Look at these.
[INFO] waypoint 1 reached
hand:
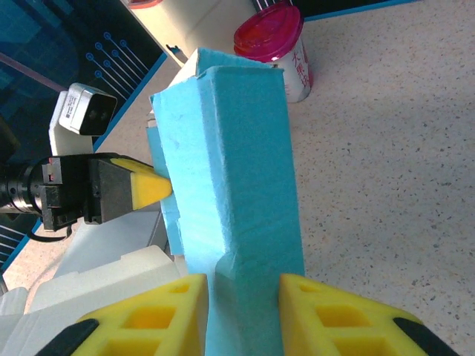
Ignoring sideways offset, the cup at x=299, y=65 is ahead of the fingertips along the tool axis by thirty-four centimetres.
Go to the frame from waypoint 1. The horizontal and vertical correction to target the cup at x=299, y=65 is eight centimetres right and four centimetres up.
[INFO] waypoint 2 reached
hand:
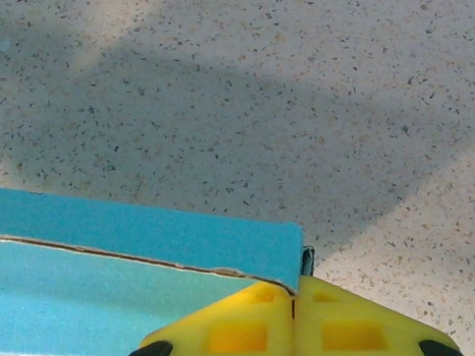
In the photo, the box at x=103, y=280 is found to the left of the gripper.
